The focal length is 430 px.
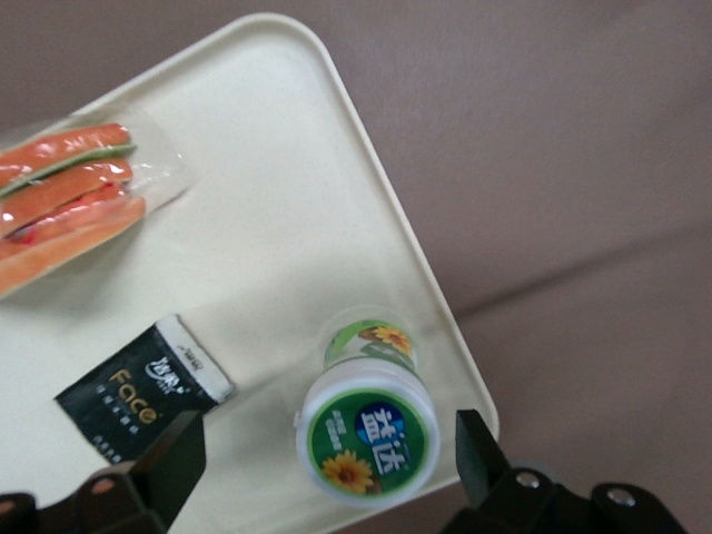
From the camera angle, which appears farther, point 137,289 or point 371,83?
point 137,289

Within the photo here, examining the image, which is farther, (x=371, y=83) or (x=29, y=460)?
(x=29, y=460)

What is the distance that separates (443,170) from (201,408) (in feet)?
0.58

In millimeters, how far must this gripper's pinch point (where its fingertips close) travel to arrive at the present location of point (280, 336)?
94

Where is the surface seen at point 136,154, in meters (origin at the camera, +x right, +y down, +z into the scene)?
(-0.119, -0.060, 0.225)

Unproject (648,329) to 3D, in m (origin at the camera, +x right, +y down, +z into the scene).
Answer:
(0.157, 0.034, 0.232)

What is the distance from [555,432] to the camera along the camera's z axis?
0.799ft

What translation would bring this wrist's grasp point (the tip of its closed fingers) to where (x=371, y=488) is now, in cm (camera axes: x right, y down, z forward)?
(1.3, 2.9, 0.3)

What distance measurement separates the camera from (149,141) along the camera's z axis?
0.739ft

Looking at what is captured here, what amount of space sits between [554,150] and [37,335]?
30.6 centimetres

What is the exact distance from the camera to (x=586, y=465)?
0.25 m

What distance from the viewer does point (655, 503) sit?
0.09 meters

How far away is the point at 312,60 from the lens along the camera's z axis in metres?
0.22

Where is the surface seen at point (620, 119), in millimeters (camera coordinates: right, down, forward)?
(132, -76, 217)

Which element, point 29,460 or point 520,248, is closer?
point 520,248

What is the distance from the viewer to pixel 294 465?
0.25 meters

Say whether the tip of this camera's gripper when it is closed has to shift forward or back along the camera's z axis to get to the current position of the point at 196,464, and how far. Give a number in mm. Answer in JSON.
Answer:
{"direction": "back", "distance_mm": 23}

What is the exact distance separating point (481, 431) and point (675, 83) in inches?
8.18

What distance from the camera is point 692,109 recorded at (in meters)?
0.21

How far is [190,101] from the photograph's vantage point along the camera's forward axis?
0.22m

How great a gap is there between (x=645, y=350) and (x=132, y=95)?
1.005ft

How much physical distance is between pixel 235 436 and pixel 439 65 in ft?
0.77

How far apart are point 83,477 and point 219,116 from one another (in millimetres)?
232

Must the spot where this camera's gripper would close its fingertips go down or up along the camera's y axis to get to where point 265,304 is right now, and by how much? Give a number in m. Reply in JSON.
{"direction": "up", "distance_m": 0.033}

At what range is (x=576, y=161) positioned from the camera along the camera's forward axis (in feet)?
0.72
